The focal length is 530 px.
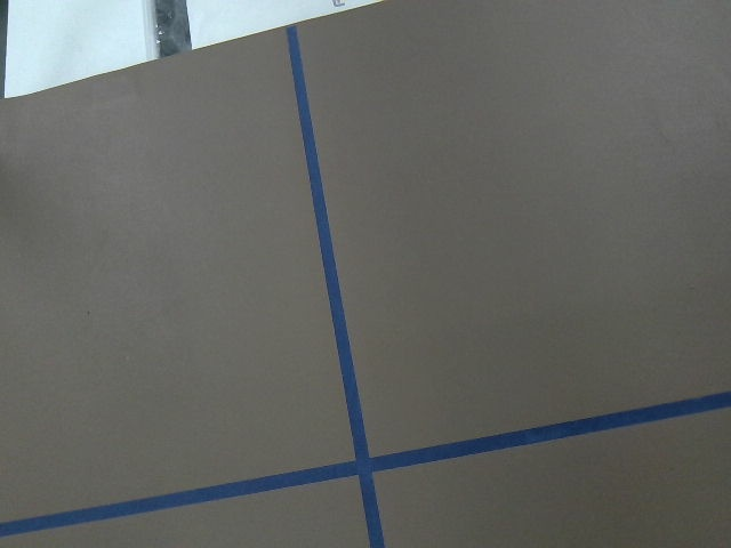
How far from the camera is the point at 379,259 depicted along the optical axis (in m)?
0.415

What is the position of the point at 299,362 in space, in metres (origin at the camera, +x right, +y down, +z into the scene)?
(-0.050, 0.064, 0.401)

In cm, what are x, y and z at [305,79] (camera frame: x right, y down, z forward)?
(-5.3, -17.5, 46.9)

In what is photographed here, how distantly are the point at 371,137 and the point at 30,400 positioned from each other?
349mm

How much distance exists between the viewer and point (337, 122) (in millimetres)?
453

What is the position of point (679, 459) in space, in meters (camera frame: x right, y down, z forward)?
(0.204, 0.119, 0.346)

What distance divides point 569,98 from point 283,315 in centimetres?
28.9

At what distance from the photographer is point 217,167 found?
1.504ft

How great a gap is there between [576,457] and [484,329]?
104 mm

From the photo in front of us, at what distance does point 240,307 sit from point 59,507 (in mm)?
199

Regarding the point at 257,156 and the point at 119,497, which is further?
the point at 257,156

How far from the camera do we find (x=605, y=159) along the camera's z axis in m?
0.412

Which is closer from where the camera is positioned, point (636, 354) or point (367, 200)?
point (636, 354)

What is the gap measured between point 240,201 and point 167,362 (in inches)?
5.63

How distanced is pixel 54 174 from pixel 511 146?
0.401 m

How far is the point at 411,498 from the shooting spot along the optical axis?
1.193 ft

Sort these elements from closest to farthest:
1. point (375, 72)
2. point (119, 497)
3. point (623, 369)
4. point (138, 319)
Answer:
1. point (623, 369)
2. point (119, 497)
3. point (138, 319)
4. point (375, 72)

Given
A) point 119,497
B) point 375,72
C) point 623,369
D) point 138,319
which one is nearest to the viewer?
point 623,369

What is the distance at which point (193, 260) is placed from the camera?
43.8cm

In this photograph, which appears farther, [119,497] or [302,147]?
[302,147]

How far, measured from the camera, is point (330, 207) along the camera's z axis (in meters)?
0.433

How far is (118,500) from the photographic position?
0.391 m

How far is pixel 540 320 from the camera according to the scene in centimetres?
38.5
